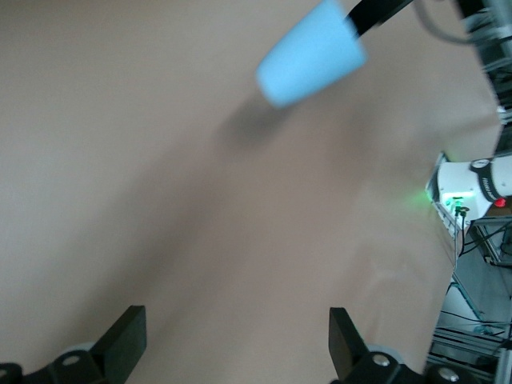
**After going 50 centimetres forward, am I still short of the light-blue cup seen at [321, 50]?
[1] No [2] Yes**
1

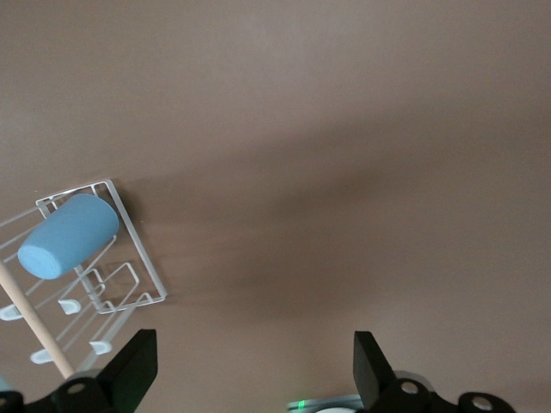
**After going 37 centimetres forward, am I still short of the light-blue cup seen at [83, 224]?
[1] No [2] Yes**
1

